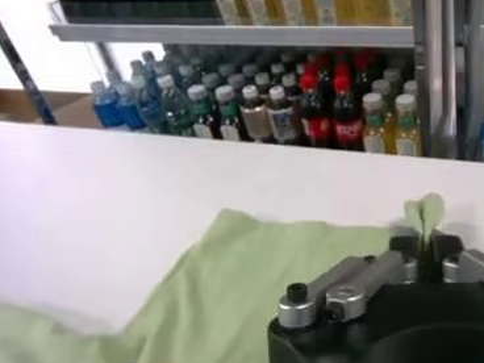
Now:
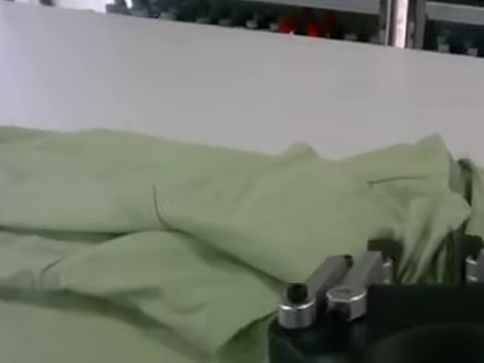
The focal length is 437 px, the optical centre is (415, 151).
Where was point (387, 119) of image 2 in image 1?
out of view
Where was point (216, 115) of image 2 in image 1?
out of view
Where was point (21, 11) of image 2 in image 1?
out of view
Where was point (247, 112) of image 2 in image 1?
out of view
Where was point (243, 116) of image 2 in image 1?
out of view
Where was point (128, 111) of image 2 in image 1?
out of view
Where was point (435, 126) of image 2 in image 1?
out of view
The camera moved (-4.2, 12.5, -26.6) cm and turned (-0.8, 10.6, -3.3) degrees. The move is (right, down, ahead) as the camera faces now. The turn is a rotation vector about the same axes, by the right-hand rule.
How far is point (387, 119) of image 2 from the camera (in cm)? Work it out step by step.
Match in image 1: out of view, so can't triangulate
Estimated depth ≈ 39.6 cm
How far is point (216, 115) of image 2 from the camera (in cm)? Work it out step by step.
Match in image 1: out of view, so can't triangulate
Estimated depth ≈ 38.0 cm
